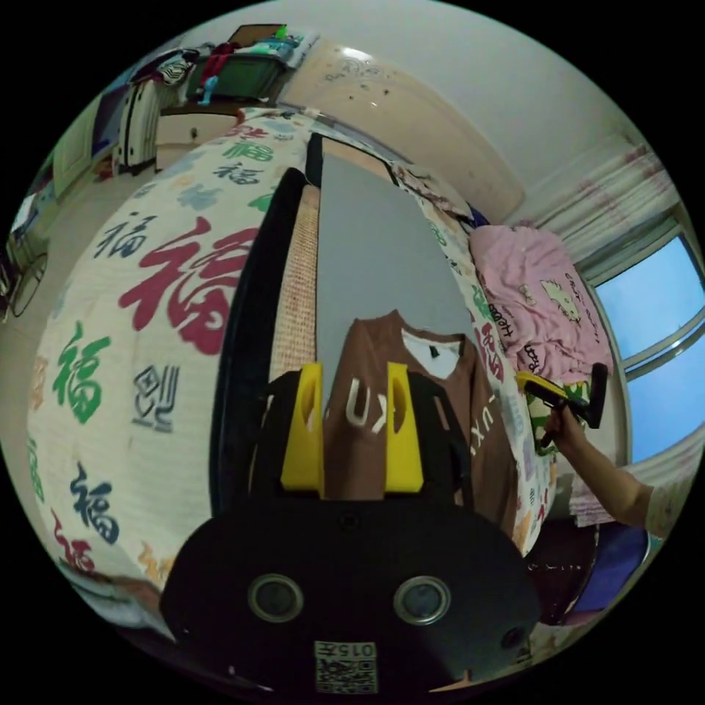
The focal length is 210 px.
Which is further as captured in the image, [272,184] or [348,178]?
[348,178]

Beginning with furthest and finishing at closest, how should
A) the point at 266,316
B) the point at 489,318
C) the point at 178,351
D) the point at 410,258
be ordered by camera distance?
the point at 489,318, the point at 410,258, the point at 266,316, the point at 178,351

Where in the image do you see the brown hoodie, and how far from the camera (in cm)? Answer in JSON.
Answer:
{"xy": [368, 345], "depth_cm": 30.6}

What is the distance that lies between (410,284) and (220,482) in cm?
49.8

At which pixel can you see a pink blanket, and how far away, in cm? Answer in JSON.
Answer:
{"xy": [535, 293], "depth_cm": 65.6}

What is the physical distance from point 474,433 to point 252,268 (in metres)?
0.497

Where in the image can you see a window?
(645, 353)

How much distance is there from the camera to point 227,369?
199 millimetres

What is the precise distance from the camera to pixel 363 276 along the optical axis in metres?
0.375

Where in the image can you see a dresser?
(192, 125)

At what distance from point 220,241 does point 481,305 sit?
82.4cm

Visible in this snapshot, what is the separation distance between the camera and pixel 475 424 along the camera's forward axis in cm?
38.2

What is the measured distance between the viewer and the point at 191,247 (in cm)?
21.8

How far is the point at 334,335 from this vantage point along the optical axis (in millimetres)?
298

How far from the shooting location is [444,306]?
19.90 inches

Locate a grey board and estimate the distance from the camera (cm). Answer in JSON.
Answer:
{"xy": [374, 250], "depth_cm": 42.9}

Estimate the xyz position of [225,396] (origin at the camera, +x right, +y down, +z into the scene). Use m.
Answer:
(-0.141, 0.038, 0.190)

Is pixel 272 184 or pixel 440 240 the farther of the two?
pixel 440 240

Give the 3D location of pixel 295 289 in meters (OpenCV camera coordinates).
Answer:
(-0.093, -0.106, 0.289)

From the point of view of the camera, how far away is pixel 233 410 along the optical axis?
0.624ft

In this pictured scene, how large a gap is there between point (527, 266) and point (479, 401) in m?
0.797

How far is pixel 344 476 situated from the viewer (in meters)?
0.230
